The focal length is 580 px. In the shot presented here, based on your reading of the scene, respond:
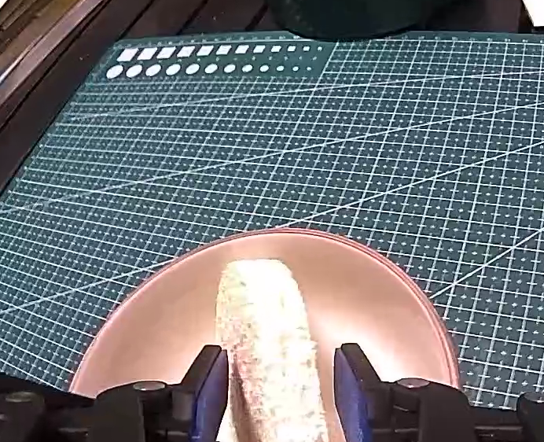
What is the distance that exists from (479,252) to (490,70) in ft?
0.36

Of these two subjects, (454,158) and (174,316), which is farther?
(454,158)

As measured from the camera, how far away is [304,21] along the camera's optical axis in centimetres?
32.8

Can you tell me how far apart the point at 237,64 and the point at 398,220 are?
0.16m

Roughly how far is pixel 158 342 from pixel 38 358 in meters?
0.11

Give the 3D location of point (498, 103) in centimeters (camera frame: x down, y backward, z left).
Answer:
(-5.5, -25.6, -10.6)

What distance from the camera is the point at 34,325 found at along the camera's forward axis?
0.894ft

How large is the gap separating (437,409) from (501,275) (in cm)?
13.4

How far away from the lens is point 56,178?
33.8 cm

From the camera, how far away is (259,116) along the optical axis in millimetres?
307

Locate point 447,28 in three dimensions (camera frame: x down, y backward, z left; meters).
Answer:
(-0.108, -0.305, -0.098)

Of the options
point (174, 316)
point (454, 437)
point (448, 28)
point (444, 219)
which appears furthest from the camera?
point (448, 28)

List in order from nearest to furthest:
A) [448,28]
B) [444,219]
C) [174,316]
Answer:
[174,316], [444,219], [448,28]

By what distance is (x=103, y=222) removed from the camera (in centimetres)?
30.0

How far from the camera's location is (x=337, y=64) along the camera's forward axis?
31.3 cm

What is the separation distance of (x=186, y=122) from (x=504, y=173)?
0.582 feet

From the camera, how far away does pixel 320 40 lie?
1.087 feet

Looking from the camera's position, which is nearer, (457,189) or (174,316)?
(174,316)

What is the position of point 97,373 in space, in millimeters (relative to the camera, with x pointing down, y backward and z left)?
(47, -169, 53)

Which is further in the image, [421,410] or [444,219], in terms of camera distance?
[444,219]

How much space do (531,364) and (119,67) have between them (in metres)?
0.33

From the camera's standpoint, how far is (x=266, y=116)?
1.000 feet

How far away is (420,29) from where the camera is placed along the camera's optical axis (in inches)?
12.24
